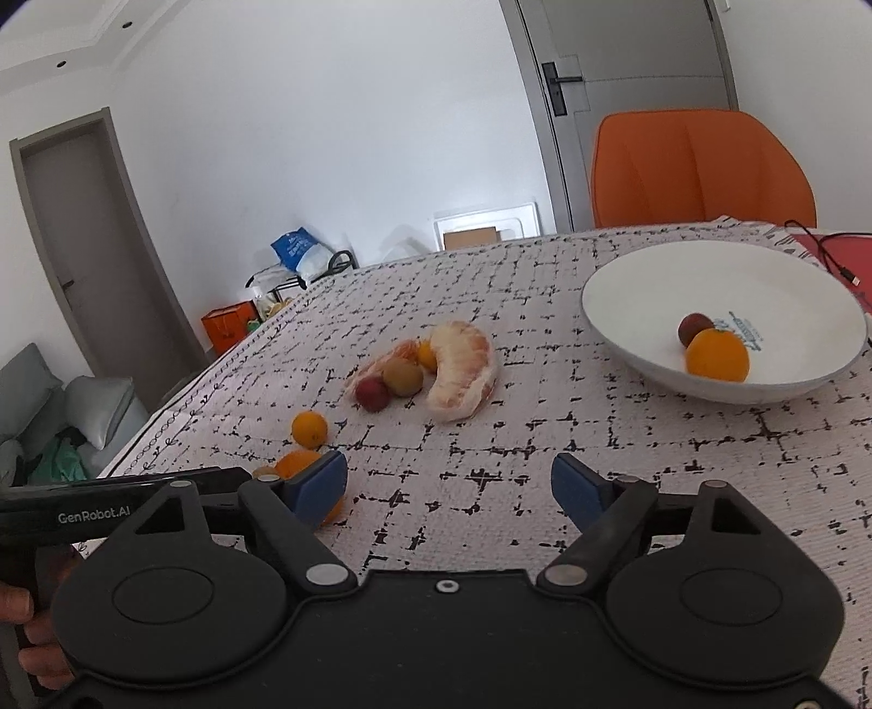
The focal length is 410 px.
Operator: How much is the width of the pale peeled citrus segment @ 467,372? Answer in cm. Digits only.
Robot: 3.8
Operator: Which of these two is further from the camera: the orange ball @ 715,353, the small dark brown fruit @ 691,323?
Robot: small dark brown fruit
Operator: Where along the depth axis is the pale peeled citrus segment @ 467,372, counting from the camera? Answer in cm. Digits only.
Robot: 25.4
Operator: i need the depth for the plate
Answer in cm. Digits only.
Robot: 28.3
Operator: What is the direct line distance between the pale peeled citrus segment @ 467,372 and the orange ball @ 715,353? Answer in cm. Digits only.
Robot: 14.7
